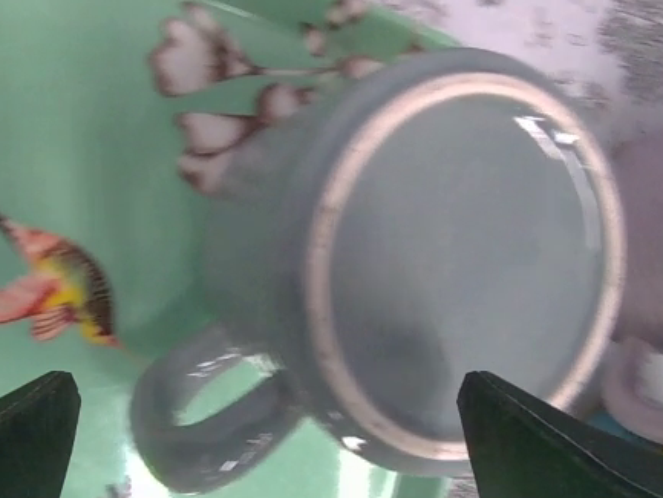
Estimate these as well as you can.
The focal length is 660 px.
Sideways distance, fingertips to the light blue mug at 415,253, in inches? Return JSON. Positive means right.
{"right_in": 1.2}
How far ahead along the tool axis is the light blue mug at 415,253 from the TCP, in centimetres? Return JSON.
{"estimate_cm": 1.9}
